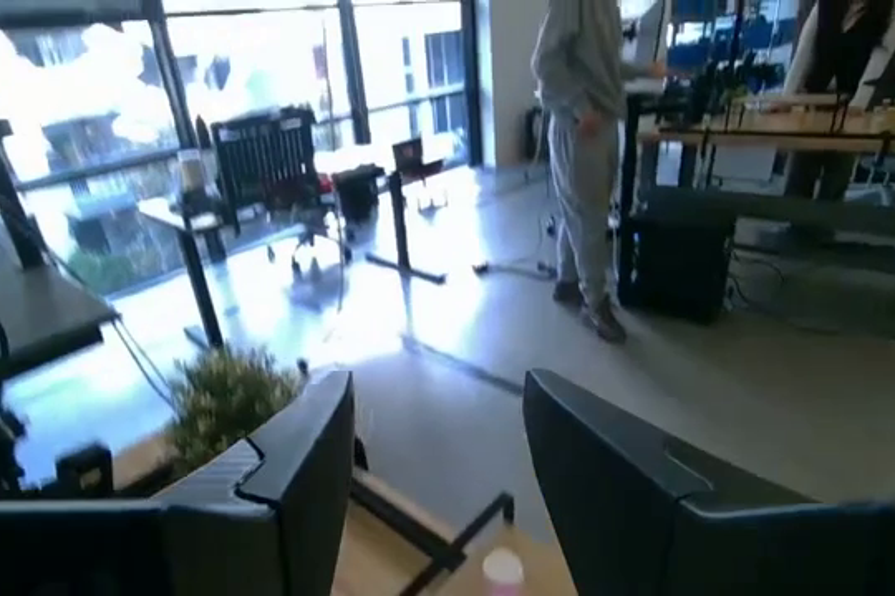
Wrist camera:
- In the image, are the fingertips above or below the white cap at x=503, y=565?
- Above.
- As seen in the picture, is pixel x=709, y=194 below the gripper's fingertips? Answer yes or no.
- No.
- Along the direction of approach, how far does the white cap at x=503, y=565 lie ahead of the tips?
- About 0.185 m.
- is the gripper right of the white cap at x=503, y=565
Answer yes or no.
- No.
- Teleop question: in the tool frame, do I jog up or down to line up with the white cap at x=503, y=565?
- Down.
